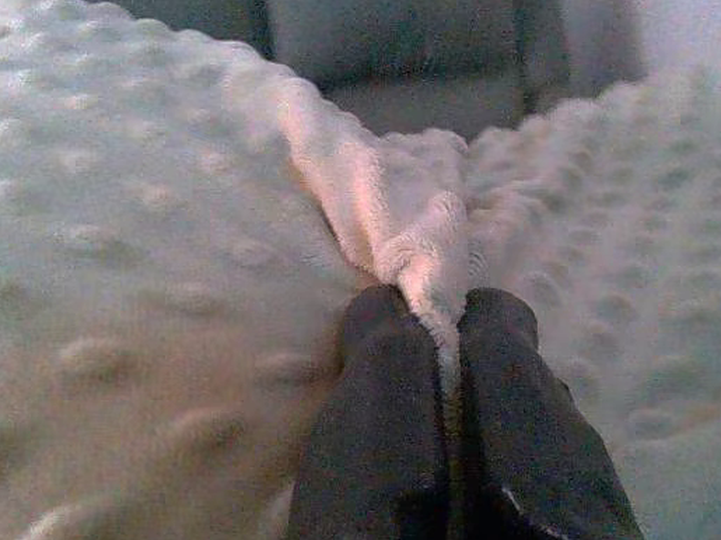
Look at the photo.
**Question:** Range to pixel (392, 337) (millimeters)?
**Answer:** 75 mm from the camera.

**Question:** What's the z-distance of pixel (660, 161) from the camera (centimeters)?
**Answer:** About 16.4 cm.

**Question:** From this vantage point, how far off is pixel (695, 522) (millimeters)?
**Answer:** It's roughly 83 mm from the lens.

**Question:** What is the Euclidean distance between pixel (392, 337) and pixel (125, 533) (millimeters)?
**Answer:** It's about 39 mm.

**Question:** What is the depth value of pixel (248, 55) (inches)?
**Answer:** Its depth is about 6.4 in.

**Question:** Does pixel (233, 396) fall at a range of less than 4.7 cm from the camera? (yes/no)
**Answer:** no

